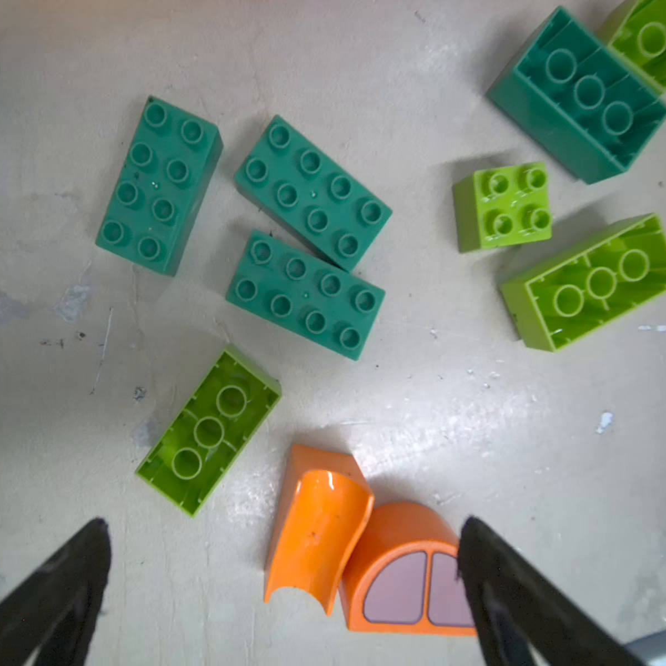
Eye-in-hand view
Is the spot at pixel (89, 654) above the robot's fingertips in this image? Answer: no
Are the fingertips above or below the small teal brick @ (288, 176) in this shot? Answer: below
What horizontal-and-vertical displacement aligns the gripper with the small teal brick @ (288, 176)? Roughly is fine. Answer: 0 cm to the right / 7 cm up
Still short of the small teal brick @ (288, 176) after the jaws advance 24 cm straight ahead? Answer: no
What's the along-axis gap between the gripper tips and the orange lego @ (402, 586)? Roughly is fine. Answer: 3 cm
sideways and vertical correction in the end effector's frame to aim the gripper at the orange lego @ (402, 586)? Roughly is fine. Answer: 5 cm to the right / 8 cm down
